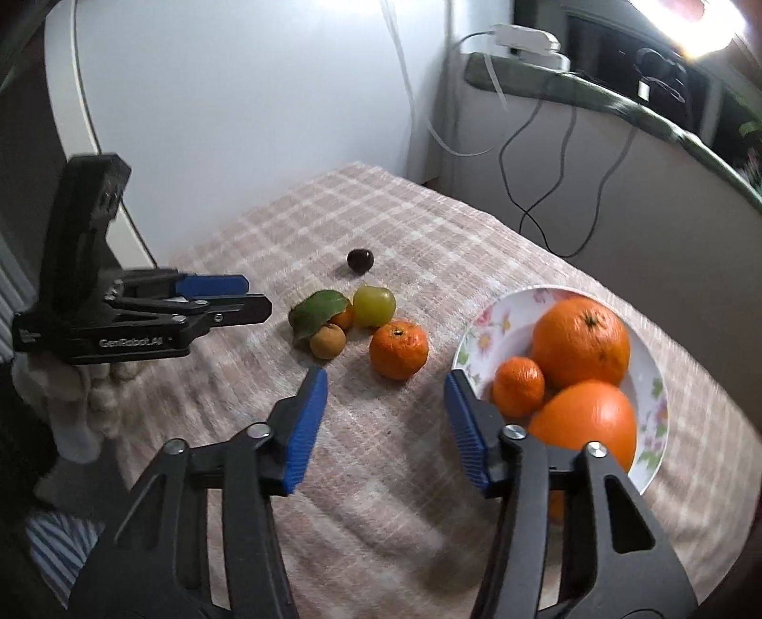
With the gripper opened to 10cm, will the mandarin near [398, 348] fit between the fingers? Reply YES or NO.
YES.
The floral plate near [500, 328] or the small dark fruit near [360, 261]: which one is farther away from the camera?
The small dark fruit.
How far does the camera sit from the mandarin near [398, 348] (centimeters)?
18cm.
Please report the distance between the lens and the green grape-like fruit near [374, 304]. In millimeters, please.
217mm.
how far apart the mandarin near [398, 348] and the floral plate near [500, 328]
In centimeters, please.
7cm.
